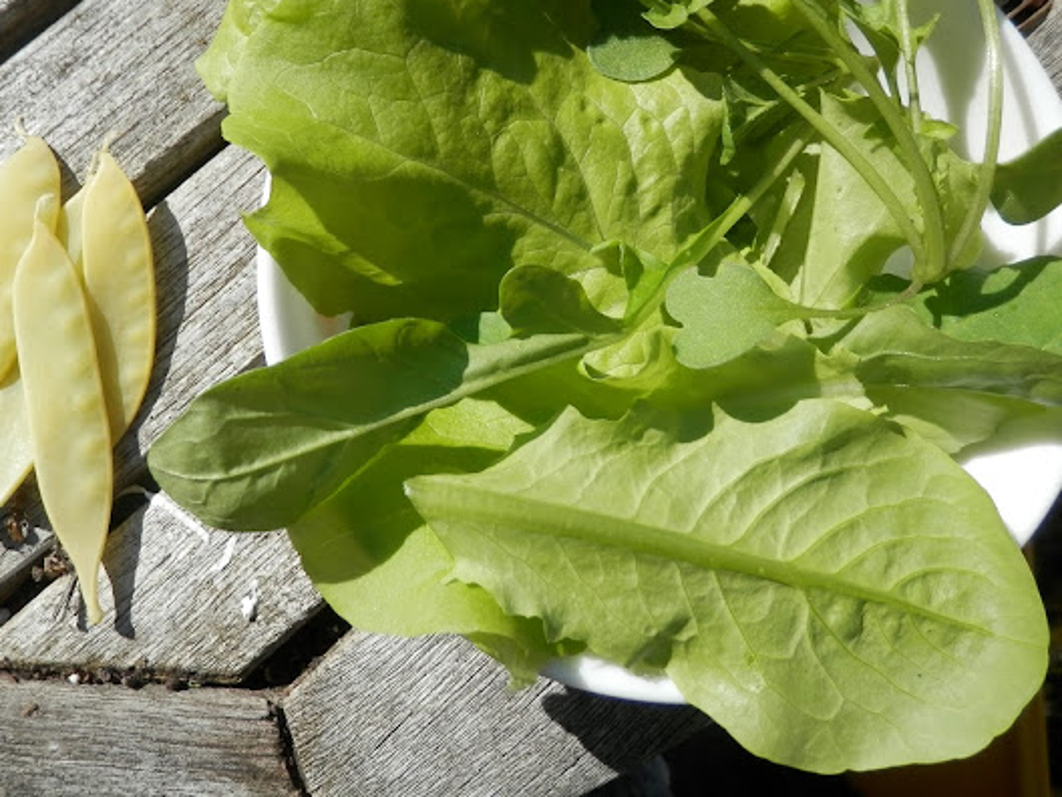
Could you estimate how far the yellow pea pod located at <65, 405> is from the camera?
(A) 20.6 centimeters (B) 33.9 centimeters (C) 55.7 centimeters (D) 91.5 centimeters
(B)
